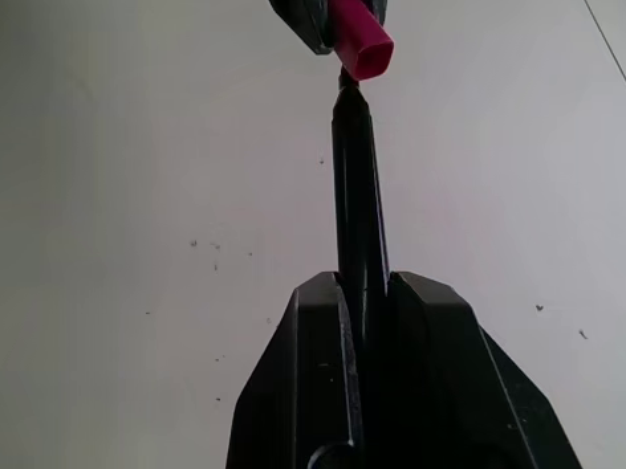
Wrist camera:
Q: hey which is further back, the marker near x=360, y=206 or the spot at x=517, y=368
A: The marker near x=360, y=206
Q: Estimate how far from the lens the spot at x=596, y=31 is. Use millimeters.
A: ~332 mm
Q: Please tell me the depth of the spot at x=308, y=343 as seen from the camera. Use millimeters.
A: ~68 mm
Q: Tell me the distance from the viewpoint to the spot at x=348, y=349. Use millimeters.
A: ~68 mm
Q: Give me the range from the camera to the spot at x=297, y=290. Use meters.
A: ~0.085 m
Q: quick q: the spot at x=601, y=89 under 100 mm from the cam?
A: No
